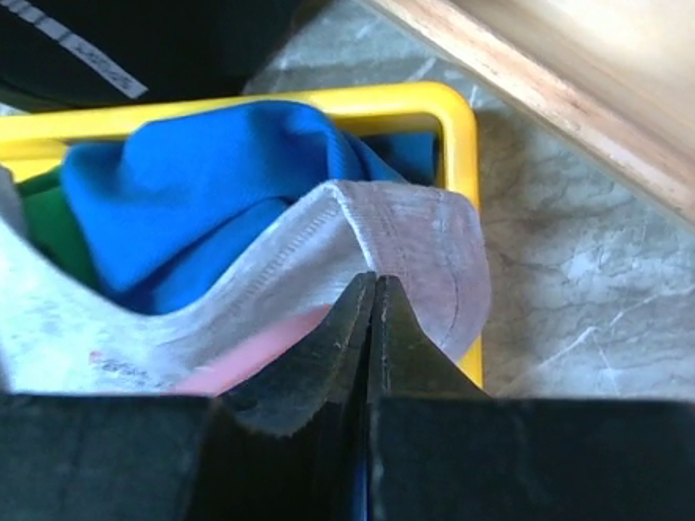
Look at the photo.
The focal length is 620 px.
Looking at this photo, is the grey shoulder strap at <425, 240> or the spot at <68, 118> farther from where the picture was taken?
spot at <68, 118>
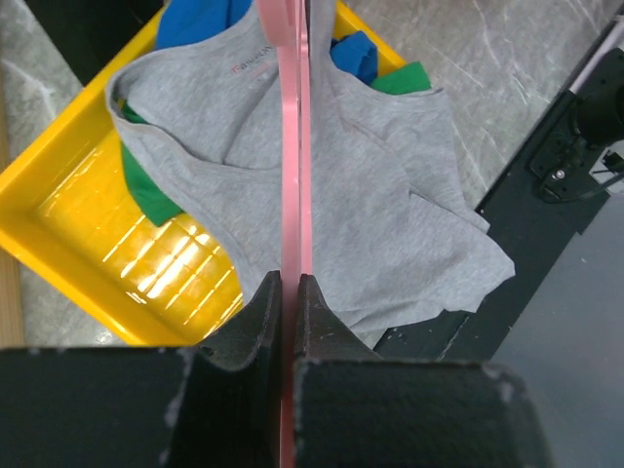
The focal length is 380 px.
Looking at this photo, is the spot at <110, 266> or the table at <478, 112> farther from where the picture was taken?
table at <478, 112>
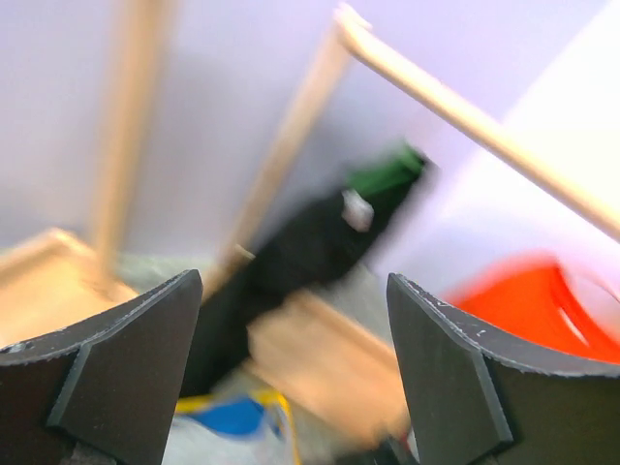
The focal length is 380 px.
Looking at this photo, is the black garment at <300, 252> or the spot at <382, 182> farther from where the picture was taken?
spot at <382, 182>
